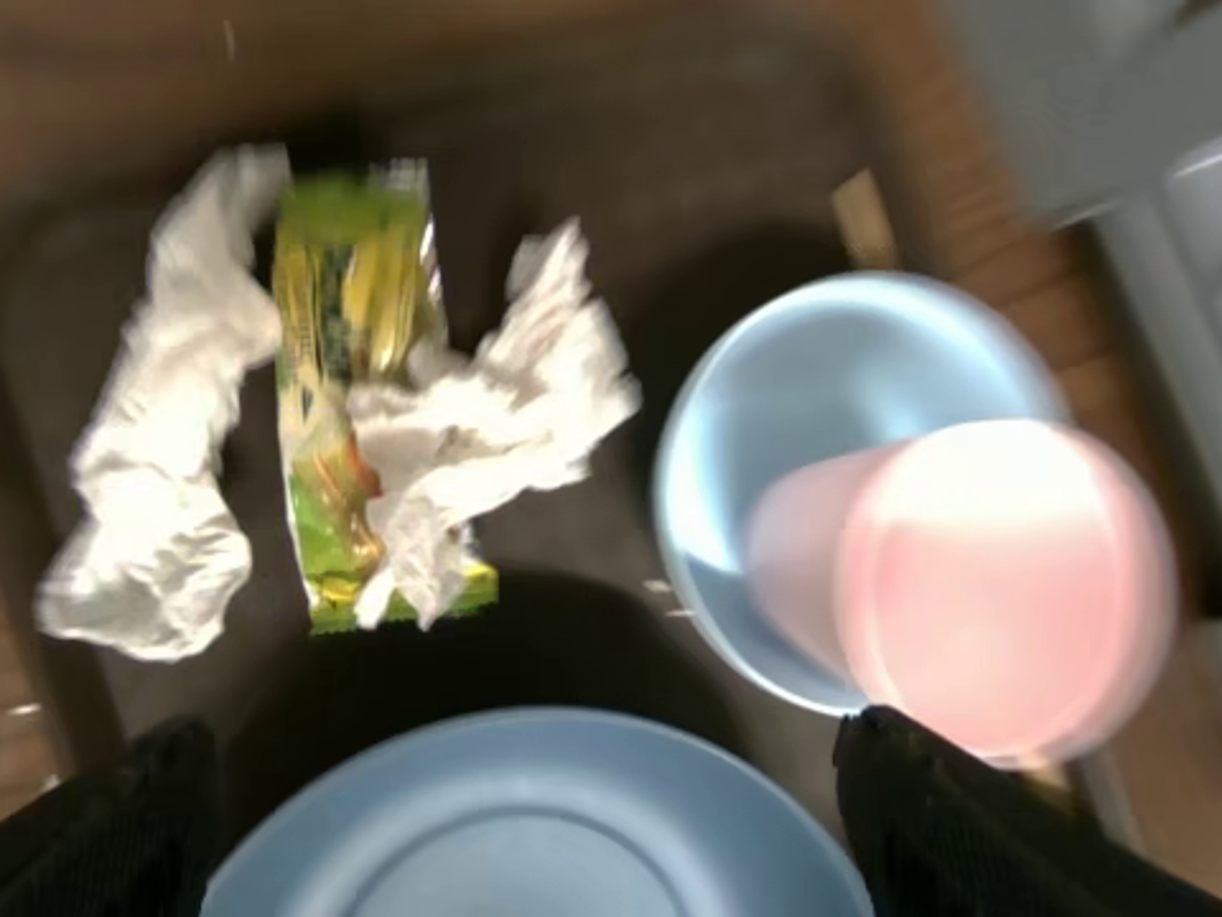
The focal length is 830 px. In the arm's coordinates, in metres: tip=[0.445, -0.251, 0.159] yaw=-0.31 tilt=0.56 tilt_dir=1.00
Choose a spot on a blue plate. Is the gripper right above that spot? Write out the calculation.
Blue plate: pixel (528, 813)
Spot straight below the gripper: (441, 620)
Gap right in the image ≈ 0.029 m
Gap up in the image ≈ -0.061 m
Image right, in the arm's axes = (cos(yaw), sin(yaw)) = (cos(-0.31), sin(-0.31)) = (0.952, -0.305)
Image up, in the arm's axes = (-sin(yaw), cos(yaw)) = (0.305, 0.952)
Move = gap right · image right + gap up · image up = 0.029 · (0.952, -0.305) + (-0.061) · (0.305, 0.952) = (0.009, -0.067) m
Goal = tip + move = (0.445, -0.251) + (0.009, -0.067) = (0.454, -0.318) m
Length of the move = √(0.009² + (-0.067)²) = 0.068 m
Lined up (within 0.02 m)? 0.068 ≥ 0.02, so no
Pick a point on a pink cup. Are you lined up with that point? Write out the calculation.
Pink cup: pixel (958, 551)
Spot straight below the gripper: (441, 620)
Gap right in the image ≈ 0.113 m
Gap up in the image ≈ 0.022 m
Image right, in the arm's axes = (cos(yaw), sin(yaw)) = (cos(-0.31), sin(-0.31)) = (0.952, -0.305)
Image up, in the arm's axes = (-sin(yaw), cos(yaw)) = (0.305, 0.952)
Move = gap right · image right + gap up · image up = 0.113 · (0.952, -0.305) + 0.022 · (0.305, 0.952) = (0.114, -0.014) m
Goal = tip + move = (0.445, -0.251) + (0.114, -0.014) = (0.559, -0.265) m
Length of the move = √(0.114² + (-0.014)²) = 0.115 m
Lined up (within 0.02 m)? 0.115 ≥ 0.02, so no
